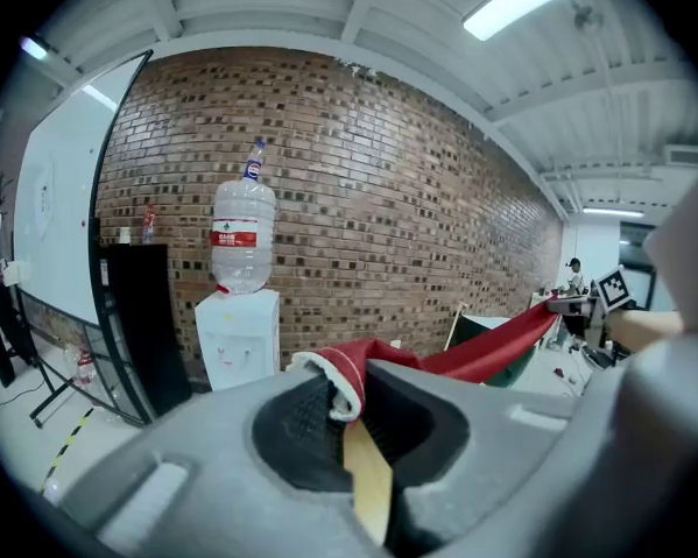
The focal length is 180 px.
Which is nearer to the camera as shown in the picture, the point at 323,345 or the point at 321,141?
the point at 321,141

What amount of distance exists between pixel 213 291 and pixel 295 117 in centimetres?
111.2

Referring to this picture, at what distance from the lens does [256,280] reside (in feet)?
2.280

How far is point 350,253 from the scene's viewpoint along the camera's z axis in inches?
41.70

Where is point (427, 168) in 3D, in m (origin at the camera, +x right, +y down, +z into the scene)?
(0.560, -0.803, 1.084)

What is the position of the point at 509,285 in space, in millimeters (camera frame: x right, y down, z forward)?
(1996, 93, 1728)

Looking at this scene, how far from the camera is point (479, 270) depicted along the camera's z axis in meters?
1.461

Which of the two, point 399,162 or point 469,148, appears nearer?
point 399,162

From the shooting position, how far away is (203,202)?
75.8cm

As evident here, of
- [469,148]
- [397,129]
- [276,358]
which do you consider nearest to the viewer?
[276,358]

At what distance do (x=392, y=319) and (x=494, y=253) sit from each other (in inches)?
52.64

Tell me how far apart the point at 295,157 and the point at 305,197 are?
0.239 meters

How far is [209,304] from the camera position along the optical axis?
58.2 cm

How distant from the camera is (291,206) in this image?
2.972ft

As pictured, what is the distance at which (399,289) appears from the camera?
1.217 metres

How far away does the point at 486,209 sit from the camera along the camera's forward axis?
4.413ft

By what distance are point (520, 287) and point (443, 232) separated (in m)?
1.820

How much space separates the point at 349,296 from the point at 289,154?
0.914m

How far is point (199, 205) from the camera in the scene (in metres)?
0.756

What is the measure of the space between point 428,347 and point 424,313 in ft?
1.218

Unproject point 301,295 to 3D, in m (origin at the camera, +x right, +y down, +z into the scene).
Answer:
(-0.284, 0.097, 1.030)

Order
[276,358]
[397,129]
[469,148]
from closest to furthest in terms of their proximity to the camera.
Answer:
[276,358] < [397,129] < [469,148]

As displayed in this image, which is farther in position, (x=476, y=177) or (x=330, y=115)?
(x=476, y=177)
